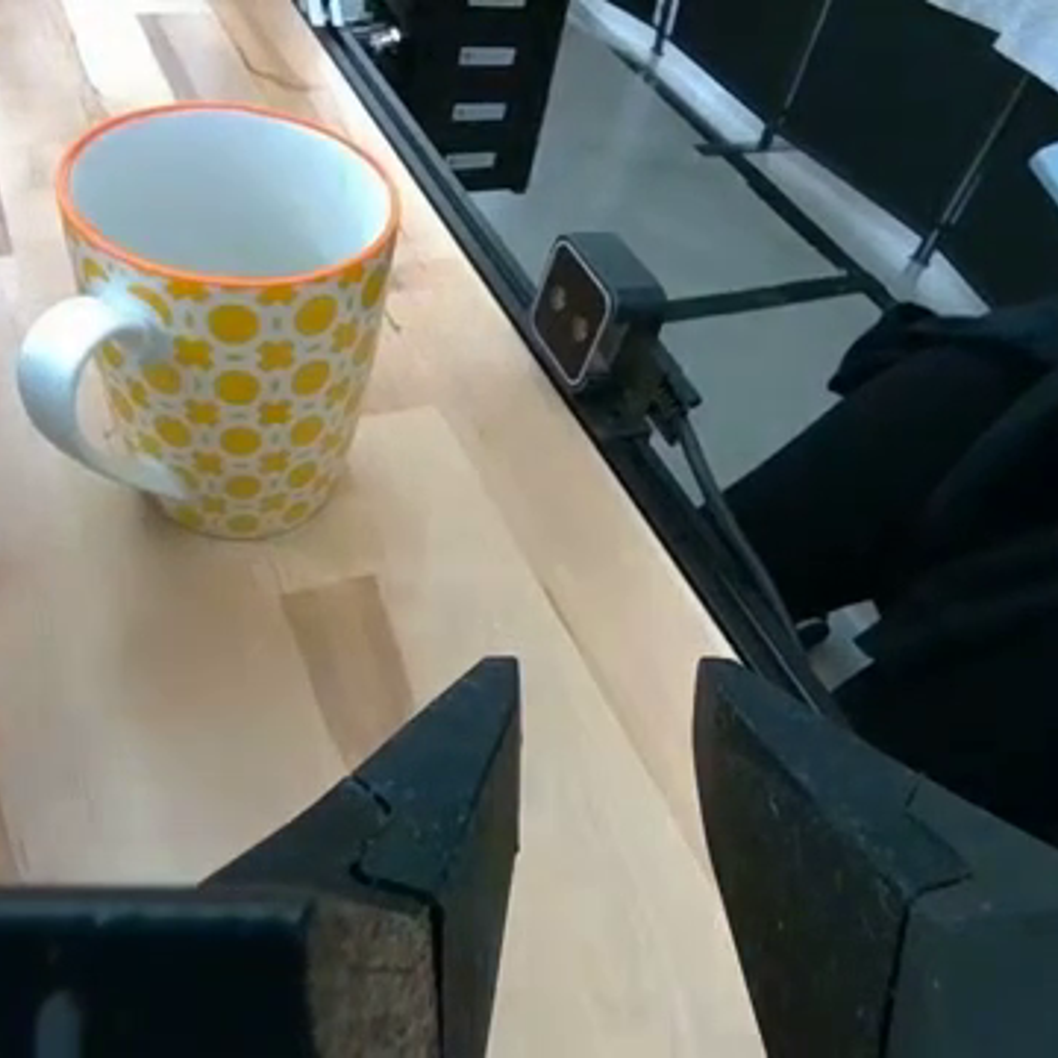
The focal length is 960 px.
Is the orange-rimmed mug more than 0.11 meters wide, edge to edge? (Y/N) N.
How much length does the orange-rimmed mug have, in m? 0.117 meters.
